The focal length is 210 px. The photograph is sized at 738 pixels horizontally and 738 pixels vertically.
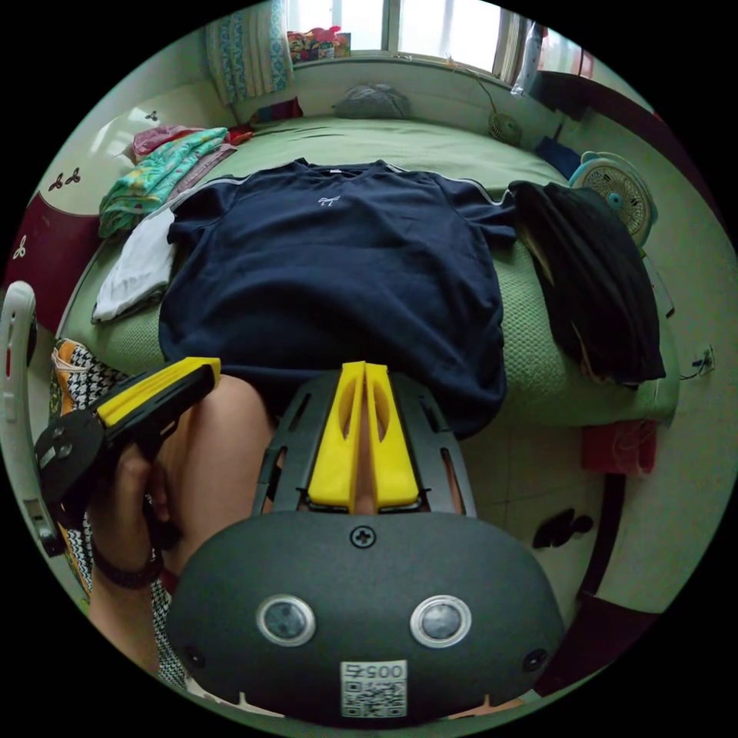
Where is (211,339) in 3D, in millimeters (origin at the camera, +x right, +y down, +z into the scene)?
(-209, -46, 231)

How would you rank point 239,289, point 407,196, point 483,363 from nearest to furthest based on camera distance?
point 483,363 < point 239,289 < point 407,196

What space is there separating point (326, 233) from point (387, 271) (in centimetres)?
11.6

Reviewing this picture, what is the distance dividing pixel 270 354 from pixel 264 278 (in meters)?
0.10

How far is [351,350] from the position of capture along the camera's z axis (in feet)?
0.73

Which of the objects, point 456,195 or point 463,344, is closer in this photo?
point 463,344

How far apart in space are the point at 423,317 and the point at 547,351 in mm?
171

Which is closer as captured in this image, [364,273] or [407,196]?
[364,273]

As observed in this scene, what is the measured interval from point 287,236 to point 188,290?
0.586 ft

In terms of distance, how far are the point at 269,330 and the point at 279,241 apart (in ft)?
0.49

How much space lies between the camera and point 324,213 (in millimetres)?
273

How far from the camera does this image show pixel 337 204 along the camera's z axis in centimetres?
27.6

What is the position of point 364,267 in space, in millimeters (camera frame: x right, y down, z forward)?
(-9, -128, 239)

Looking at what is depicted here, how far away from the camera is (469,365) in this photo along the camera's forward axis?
0.691 ft

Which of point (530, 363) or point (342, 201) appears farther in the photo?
point (342, 201)

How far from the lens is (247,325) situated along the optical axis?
9.10 inches

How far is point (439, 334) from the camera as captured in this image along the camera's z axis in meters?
0.22

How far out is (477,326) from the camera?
0.21 metres

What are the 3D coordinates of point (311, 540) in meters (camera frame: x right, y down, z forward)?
(-0.015, 0.042, 0.044)

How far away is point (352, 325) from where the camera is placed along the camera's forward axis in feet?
0.72

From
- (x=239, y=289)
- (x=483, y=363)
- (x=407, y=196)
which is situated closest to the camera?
(x=483, y=363)

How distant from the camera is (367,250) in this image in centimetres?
24.9

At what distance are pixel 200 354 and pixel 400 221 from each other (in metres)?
0.33
